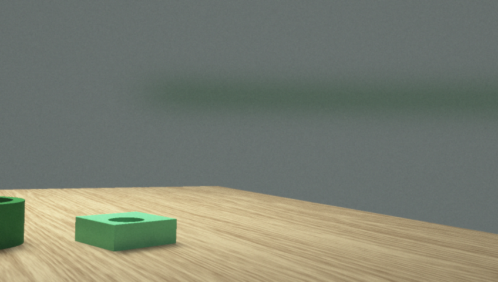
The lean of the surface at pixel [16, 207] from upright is 0 deg.
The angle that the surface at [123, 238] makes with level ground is 90 deg.
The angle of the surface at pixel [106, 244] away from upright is 0 deg.
